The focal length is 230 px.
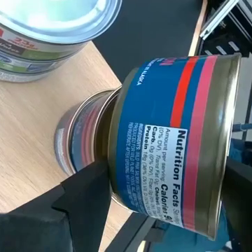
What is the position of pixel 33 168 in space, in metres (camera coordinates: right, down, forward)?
(-0.075, 0.035, 0.189)

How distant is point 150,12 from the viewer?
0.47 metres

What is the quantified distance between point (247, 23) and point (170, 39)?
339 mm

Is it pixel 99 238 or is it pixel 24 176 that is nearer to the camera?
pixel 99 238

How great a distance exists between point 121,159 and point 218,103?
0.147 ft

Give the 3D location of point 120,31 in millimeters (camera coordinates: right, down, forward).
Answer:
(-10, -174, 423)

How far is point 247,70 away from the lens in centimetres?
239.5

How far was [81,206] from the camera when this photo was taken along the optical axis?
69mm

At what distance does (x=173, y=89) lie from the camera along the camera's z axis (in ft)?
0.29

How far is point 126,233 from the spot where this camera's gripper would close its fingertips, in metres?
0.14

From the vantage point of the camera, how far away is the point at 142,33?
45.4 cm

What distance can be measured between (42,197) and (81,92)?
0.16m

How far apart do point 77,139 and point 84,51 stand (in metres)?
0.11

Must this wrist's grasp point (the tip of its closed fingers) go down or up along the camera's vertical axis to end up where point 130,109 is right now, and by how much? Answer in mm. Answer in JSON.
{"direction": "up", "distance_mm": 27}

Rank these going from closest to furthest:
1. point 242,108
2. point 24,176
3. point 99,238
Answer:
point 99,238 → point 24,176 → point 242,108

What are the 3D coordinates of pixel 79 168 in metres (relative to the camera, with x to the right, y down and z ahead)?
(-0.029, 0.027, 0.144)

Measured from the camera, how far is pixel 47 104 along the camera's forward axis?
0.650 ft

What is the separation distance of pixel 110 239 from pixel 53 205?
7.27 inches

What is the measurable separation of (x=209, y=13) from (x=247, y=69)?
215.4cm

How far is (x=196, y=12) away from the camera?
55.5 centimetres

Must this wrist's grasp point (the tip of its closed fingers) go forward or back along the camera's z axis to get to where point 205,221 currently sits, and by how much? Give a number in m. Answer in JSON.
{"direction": "back", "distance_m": 0.021}

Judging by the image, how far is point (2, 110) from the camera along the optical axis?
179 mm

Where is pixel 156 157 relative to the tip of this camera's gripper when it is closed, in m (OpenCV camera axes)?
(-0.006, -0.008, -0.020)

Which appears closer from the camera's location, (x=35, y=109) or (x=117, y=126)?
(x=117, y=126)

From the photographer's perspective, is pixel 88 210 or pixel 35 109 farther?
pixel 35 109

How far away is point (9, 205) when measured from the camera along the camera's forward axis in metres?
0.18

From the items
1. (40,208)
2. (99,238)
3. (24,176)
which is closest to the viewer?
(40,208)
